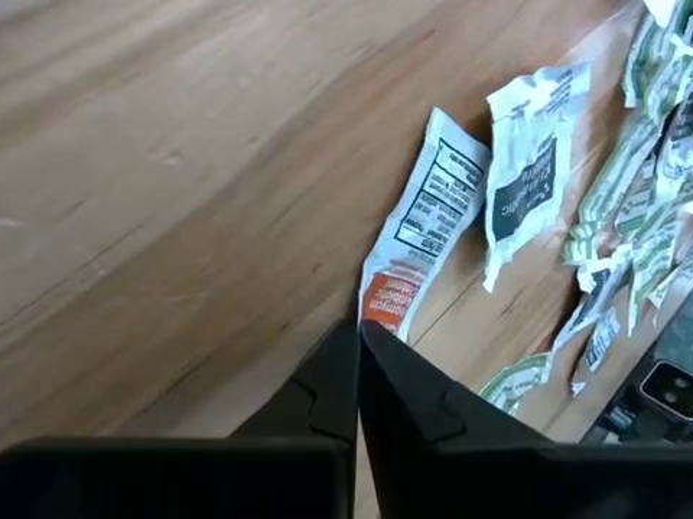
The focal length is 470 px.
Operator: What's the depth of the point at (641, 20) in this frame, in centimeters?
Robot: approximately 14 cm
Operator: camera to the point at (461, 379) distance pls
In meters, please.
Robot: approximately 0.16 m
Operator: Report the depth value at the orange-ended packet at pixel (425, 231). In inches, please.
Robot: approximately 4 in
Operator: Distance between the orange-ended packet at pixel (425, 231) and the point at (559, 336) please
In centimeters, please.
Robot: approximately 15 cm
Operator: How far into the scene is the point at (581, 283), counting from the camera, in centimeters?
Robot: approximately 20 cm
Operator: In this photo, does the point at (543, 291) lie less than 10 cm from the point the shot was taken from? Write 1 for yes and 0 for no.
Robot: 0
